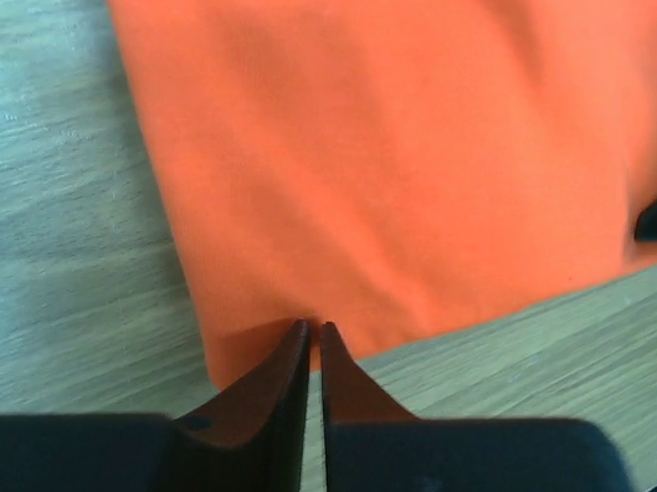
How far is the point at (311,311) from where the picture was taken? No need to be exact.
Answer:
Around 6 inches.
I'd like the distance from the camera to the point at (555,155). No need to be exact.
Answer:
Roughly 7 inches from the viewpoint.
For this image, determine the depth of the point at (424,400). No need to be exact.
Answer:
Roughly 8 inches.
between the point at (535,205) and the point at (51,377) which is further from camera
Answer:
The more distant is the point at (535,205).
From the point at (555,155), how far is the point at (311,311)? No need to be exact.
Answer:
My estimate is 4 inches.
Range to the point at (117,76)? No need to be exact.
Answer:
Estimated at 5 inches.
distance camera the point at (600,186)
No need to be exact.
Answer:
Approximately 7 inches.
